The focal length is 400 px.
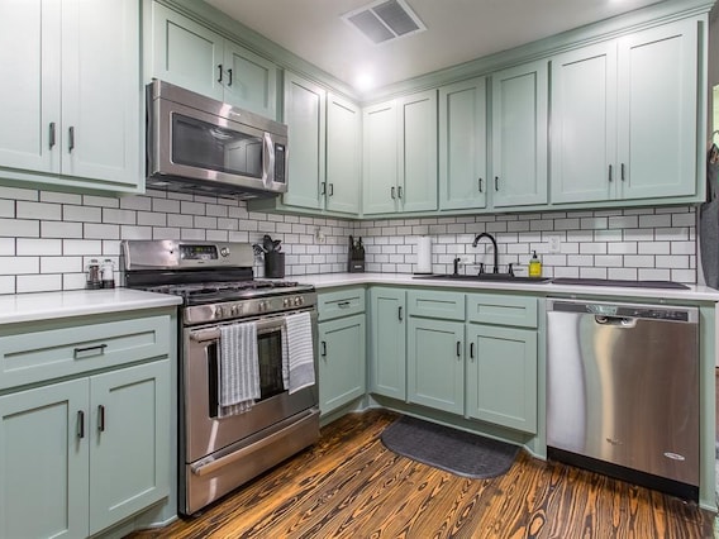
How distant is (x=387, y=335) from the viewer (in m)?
2.76

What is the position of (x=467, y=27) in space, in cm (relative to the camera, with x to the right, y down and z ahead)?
(63, -142, 230)

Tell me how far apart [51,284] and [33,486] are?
925mm

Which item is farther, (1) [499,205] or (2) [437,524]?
(1) [499,205]

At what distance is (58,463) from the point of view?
1384mm

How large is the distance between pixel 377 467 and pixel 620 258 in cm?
195

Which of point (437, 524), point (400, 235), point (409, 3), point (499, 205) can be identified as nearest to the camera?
point (437, 524)

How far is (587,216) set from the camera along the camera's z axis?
256 cm

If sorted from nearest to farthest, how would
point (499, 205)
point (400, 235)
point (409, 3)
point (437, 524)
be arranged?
point (437, 524) → point (409, 3) → point (499, 205) → point (400, 235)

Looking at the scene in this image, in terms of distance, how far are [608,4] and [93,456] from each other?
10.3ft

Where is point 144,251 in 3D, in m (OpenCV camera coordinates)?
(-1.13, -0.10, 2.14)

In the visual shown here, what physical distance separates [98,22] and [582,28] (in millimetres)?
2507

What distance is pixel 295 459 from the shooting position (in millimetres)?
2227

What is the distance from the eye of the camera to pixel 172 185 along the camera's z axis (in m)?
2.13

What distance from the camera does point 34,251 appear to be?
1841 mm

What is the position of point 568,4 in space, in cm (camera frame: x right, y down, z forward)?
(112, -141, 208)

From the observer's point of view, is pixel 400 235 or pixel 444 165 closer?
pixel 444 165

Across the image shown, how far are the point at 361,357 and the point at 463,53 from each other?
85.2 inches

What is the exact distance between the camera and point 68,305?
1.44 meters

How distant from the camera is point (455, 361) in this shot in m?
2.47

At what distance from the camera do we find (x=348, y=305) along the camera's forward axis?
2.68 m

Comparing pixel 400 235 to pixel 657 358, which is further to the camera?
pixel 400 235

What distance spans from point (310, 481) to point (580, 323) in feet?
5.22
